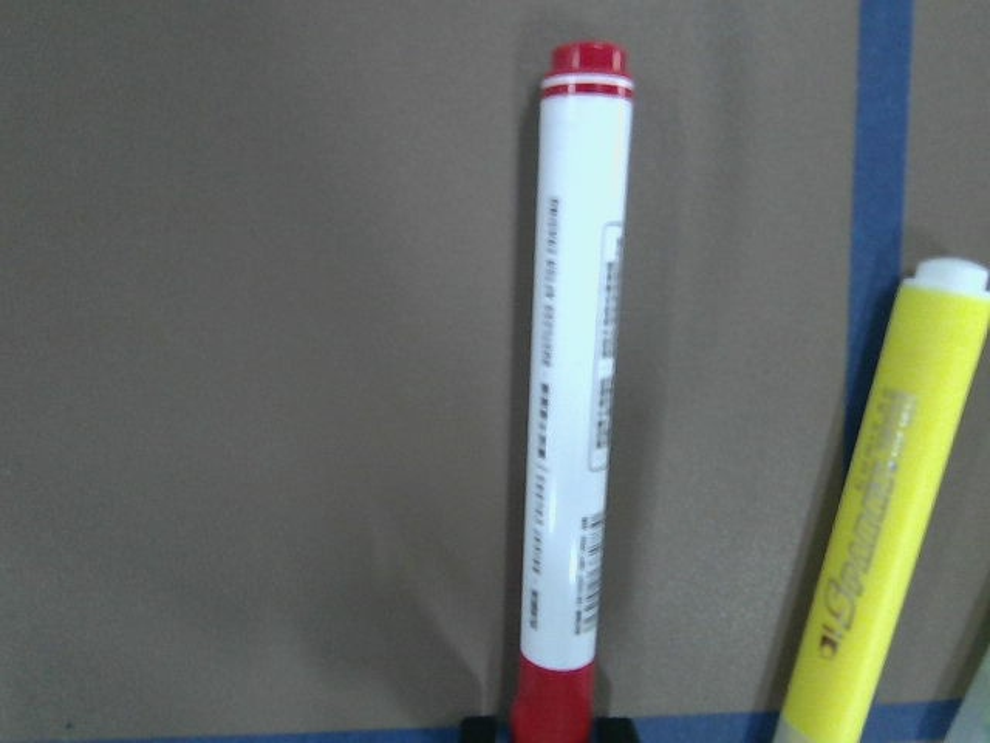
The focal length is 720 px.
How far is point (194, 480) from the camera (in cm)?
14.6
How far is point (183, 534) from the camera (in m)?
0.15
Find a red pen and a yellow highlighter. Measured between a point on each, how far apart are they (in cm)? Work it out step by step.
Red pen: pixel (573, 387), depth ≈ 12.9 cm
Yellow highlighter: pixel (874, 527), depth ≈ 13.7 cm
Difference in the image plane ≈ 6.4 cm
Depth difference = 13.7 - 12.9 = 0.8 cm
Straight-line distance = sqrt(difference in the image plane^2 + depth difference^2) = sqrt(6.4^2 + 0.8^2) = 6.4 cm
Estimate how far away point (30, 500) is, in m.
0.15
